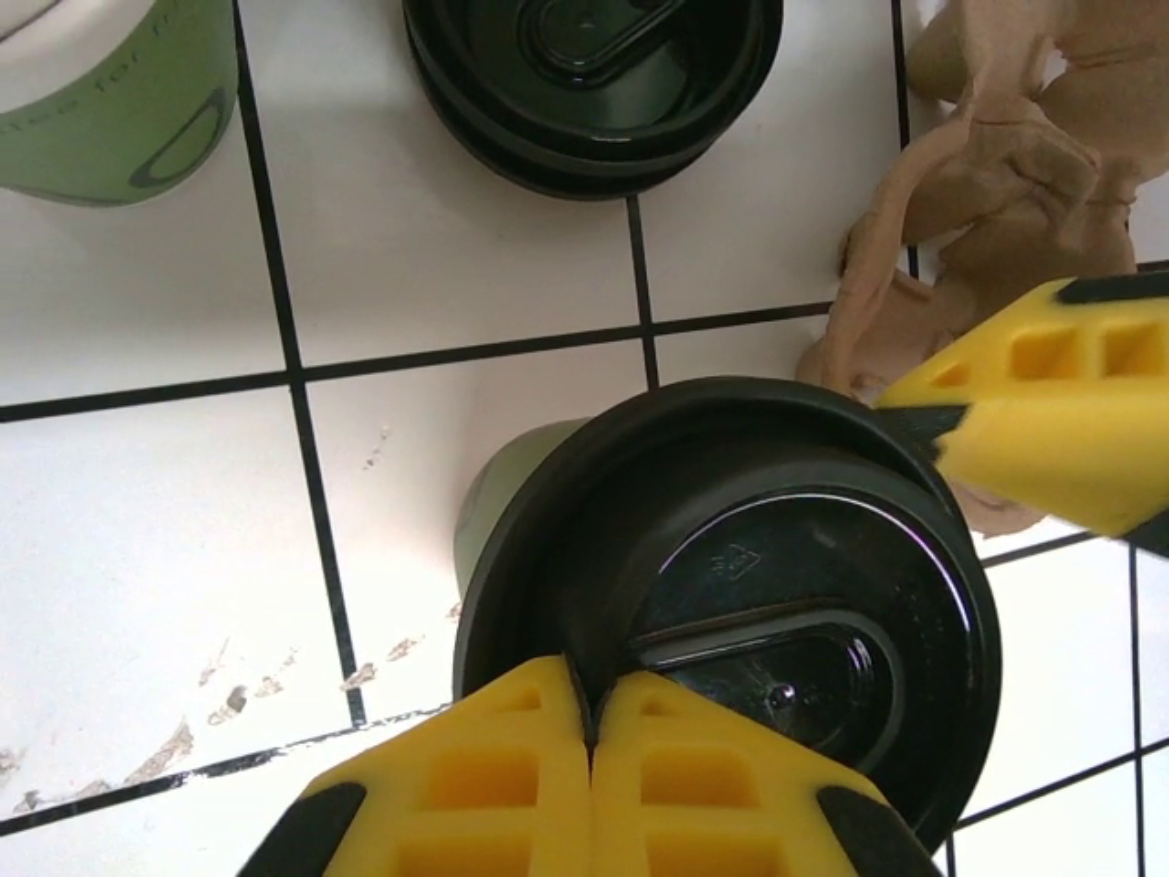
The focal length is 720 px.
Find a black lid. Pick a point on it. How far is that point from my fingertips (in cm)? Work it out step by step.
Where the fingertips would meet: pixel (592, 705), depth ≈ 9.4 cm
Black lid: pixel (587, 99), depth ≈ 18.1 cm
Forward = object depth - fingertip depth = 18.1 - 9.4 = 8.7 cm
Right of the fingertips ≈ 0.0 cm
Down from the fingertips ≈ -12.1 cm
Total distance = sqrt(forward^2 + right^2 + down^2) = sqrt(8.7^2 + 0.0^2 + (-12.1)^2) = 14.9 cm
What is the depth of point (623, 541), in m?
0.09
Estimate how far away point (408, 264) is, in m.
0.19
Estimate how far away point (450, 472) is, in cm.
20.2
